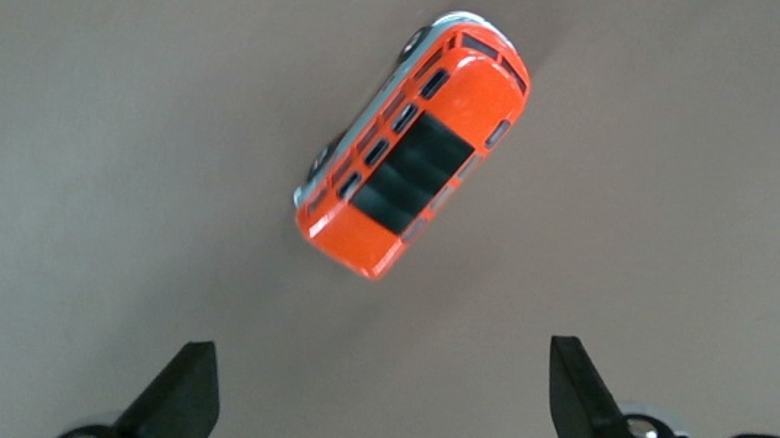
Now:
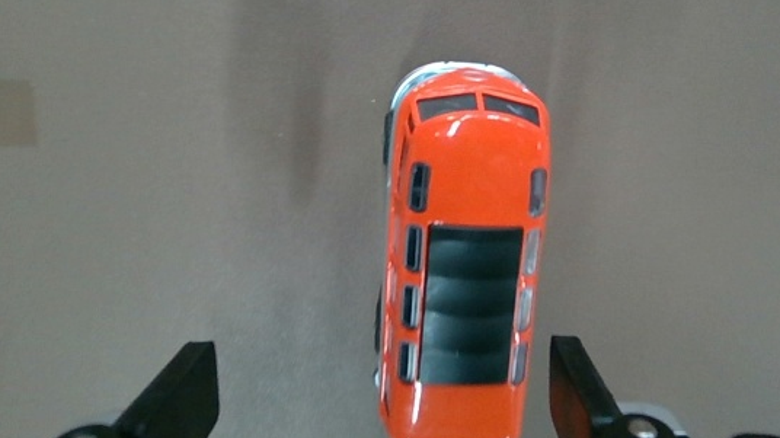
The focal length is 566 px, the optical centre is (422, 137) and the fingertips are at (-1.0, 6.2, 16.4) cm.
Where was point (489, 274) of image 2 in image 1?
[437, 163]
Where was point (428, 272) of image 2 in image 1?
[403, 138]
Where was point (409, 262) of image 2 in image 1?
[396, 126]
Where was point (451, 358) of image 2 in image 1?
[378, 200]
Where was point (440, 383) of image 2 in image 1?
[359, 209]
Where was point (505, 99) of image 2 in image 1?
[513, 69]
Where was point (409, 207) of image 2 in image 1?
[419, 92]
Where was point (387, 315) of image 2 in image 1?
[353, 147]
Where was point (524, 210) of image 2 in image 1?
[483, 139]
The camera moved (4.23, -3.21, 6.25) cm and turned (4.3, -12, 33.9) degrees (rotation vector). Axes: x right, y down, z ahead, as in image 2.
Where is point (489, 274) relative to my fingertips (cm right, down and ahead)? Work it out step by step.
Match in image 1: (437, 163)
Lens distortion: small
Without the rotation = (437, 163) rotated by (-4.3, 12, -33.9) degrees = (577, 157)
Shift in y = 157 - 274 = -117 px
Pixels from centre = 157 - 137 = 20 px
Depth = (focal length * move down - pixels from centre * move ahead) / shift = (566 * (-3.21) - 20 * 6.25) / (-117) = (-1816.86 - 125) / (-117) = -1941.86 / (-117) = 16.6 cm
Right of the camera = (x - centre x) * depth / focal length = (489 - 422) * 16.6 / 566 = 2.0 cm
Down from the camera = (y - centre y) * depth / focal length = (274 - 137) * 16.6 / 566 = 4.0 cm
From the fingertips = (right, down, depth) - fingertips = (2.0, 4.0, 16.6) - (-1.0, 6.2, 16.4) = (3.0, -2.2, 0.2) cm
Would closing now pinch that exact spot? no
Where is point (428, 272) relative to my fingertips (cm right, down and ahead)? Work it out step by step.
Match in image 1: (403, 138)
Lens distortion: small
Without the rotation = (403, 138) rotated by (-4.3, 12, -33.9) degrees = (532, 155)
Shift in y = 155 - 272 = -117 px
Pixels from centre = 155 - 137 = 18 px
Depth = (focal length * move down - pixels from centre * move ahead) / shift = (566 * (-3.21) - 18 * 6.25) / (-117) = (-1816.86 - 112.5) / (-117) = -1929.36 / (-117) = 16.5 cm
Right of the camera = (x - centre x) * depth / focal length = (428 - 422) * 16.5 / 566 = 0.2 cm
Down from the camera = (y - centre y) * depth / focal length = (272 - 137) * 16.5 / 566 = 3.9 cm
From the fingertips = (right, down, depth) - fingertips = (0.2, 3.9, 16.5) - (-1.0, 6.2, 16.4) = (1.2, -2.3, 0.1) cm
Would closing now pinch that exact spot? no
